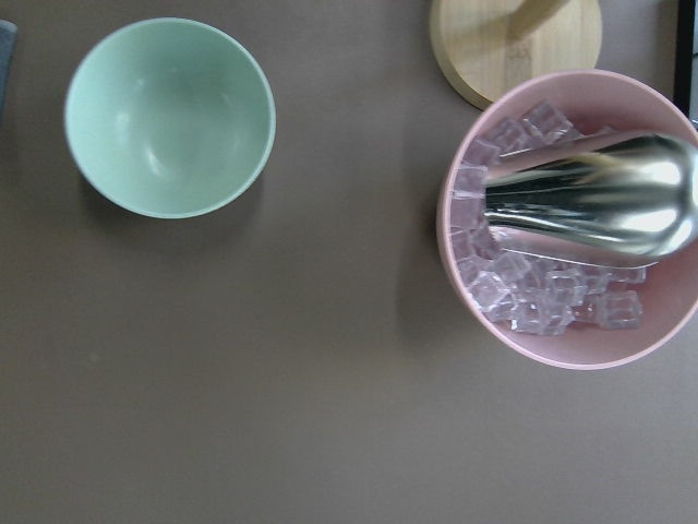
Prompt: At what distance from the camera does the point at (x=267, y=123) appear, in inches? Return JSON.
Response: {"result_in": 13.8}

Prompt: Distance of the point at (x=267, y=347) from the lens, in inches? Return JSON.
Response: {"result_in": 15.6}

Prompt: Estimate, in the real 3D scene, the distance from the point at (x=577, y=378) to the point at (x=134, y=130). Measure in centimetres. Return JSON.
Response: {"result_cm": 40.8}

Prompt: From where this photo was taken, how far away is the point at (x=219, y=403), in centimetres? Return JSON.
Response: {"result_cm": 39.0}

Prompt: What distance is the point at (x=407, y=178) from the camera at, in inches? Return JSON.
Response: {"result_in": 16.2}

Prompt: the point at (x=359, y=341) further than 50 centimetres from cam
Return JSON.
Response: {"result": false}

